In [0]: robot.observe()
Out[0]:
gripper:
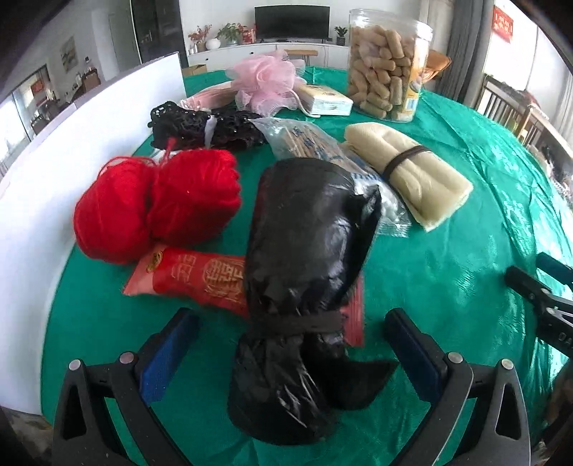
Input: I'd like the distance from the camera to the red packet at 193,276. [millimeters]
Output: 98 millimeters
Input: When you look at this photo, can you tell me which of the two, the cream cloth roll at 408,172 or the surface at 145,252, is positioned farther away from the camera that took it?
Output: the cream cloth roll at 408,172
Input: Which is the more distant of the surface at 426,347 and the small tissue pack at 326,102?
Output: the small tissue pack at 326,102
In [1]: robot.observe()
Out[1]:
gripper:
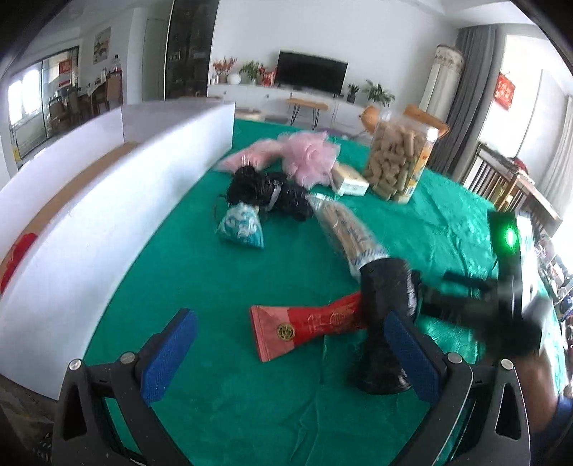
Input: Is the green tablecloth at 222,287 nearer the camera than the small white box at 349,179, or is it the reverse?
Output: the green tablecloth
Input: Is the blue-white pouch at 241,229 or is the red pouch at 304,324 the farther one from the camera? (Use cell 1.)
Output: the blue-white pouch
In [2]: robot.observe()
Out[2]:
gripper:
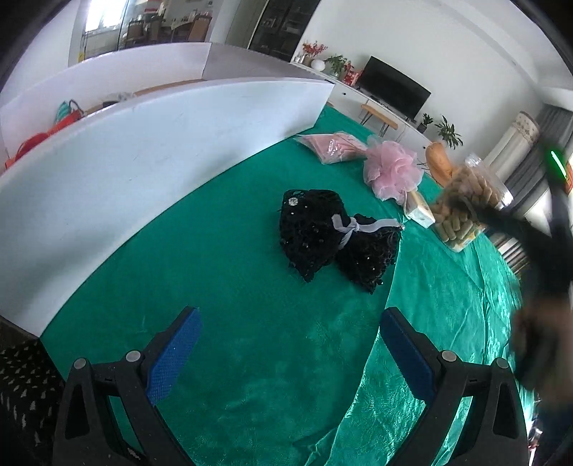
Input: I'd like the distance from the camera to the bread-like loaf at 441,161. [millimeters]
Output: 1587 millimeters
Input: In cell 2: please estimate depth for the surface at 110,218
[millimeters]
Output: 105 millimeters
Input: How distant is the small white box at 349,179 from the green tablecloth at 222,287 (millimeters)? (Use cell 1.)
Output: 251 millimeters
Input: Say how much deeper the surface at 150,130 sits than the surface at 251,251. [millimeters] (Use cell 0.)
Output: 148 millimeters
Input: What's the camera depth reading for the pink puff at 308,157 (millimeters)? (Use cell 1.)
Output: 300 millimeters
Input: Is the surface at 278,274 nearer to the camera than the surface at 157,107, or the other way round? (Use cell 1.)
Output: the surface at 278,274
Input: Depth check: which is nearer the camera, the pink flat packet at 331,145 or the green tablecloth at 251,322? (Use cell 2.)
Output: the green tablecloth
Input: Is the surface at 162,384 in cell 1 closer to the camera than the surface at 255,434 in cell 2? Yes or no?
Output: yes
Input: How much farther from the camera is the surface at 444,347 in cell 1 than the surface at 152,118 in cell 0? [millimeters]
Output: 39 millimeters
